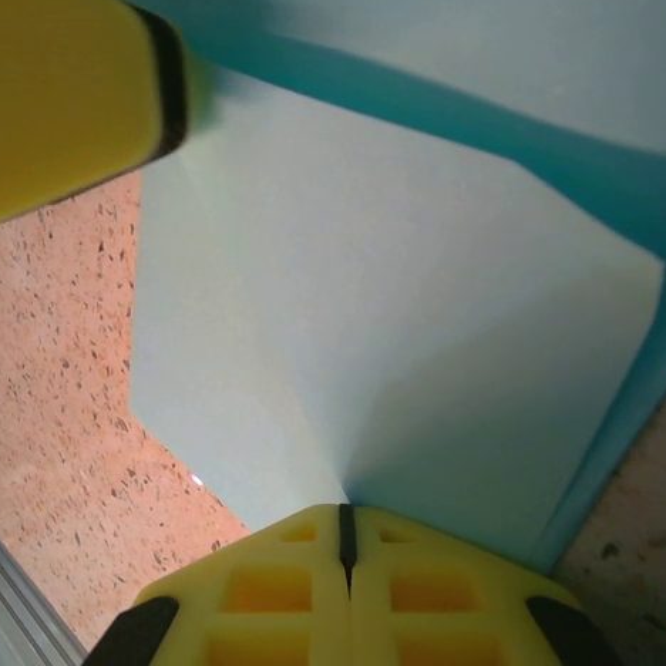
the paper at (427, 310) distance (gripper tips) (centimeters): 4.3
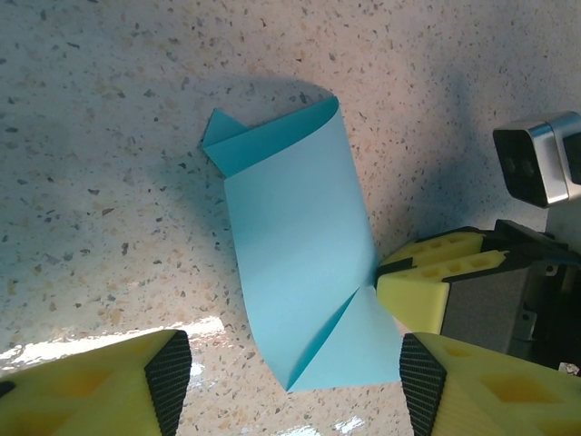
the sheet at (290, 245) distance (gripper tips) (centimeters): 7.3
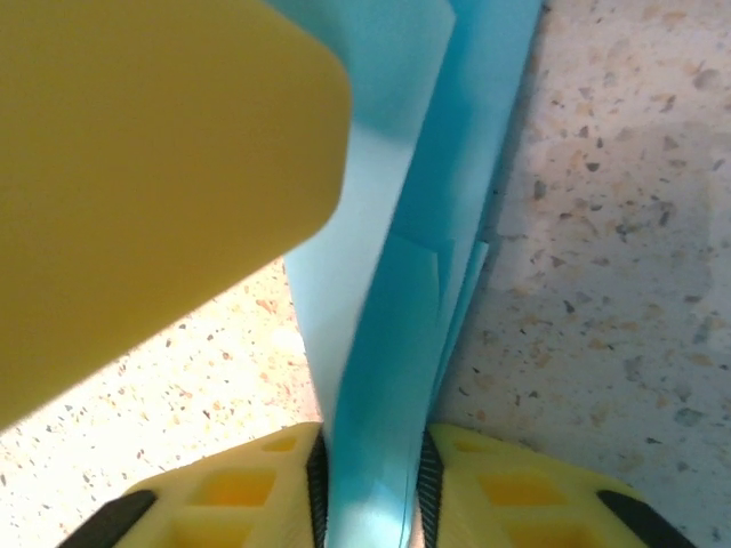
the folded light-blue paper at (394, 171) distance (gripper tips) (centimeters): 5.5
